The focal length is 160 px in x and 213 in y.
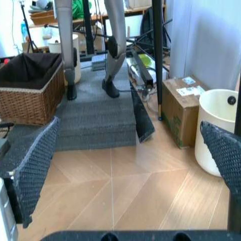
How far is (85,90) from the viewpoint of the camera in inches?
50.49

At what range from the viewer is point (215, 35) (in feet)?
2.871

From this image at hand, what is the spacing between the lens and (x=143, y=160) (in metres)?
0.897

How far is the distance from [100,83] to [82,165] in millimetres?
622

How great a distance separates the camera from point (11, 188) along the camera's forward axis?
0.227ft

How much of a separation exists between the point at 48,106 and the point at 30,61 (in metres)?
0.416

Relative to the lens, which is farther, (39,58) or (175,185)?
(39,58)

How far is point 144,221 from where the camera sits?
0.674 m

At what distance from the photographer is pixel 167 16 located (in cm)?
202.4

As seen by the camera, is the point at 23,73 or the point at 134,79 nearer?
the point at 23,73

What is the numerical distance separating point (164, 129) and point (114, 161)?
1.230 feet

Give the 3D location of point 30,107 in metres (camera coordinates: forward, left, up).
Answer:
(0.936, 0.533, 0.057)

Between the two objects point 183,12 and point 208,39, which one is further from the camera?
point 183,12

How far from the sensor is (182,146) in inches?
36.83

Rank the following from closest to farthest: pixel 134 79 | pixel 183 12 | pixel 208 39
pixel 208 39, pixel 183 12, pixel 134 79

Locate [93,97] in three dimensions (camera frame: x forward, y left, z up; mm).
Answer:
(1192, 202, 126)

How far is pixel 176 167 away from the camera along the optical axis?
2.789 ft

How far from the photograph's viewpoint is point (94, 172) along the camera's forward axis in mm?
863

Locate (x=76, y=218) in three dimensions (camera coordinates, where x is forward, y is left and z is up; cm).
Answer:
(69.5, 18.9, -31.9)

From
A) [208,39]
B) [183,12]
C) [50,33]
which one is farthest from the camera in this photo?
[50,33]

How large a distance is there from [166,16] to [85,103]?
4.935 feet

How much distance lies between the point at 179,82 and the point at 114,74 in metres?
0.424

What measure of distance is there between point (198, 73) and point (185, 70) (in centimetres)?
15.0
